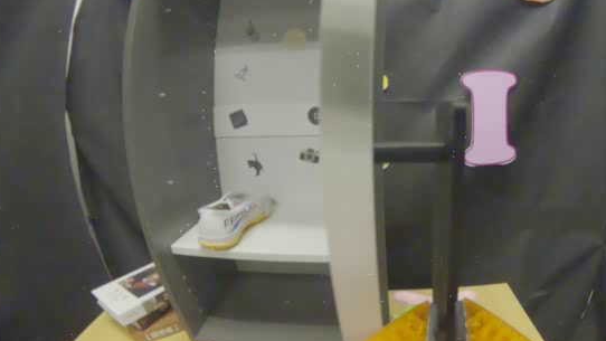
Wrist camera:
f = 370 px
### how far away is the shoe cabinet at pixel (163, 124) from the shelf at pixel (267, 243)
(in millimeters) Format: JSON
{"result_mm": 290}

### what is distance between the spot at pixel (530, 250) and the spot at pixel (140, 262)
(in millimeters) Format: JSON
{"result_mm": 1218}

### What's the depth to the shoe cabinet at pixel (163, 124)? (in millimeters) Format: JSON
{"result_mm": 609}

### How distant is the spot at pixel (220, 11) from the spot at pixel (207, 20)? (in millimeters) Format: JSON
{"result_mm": 62}

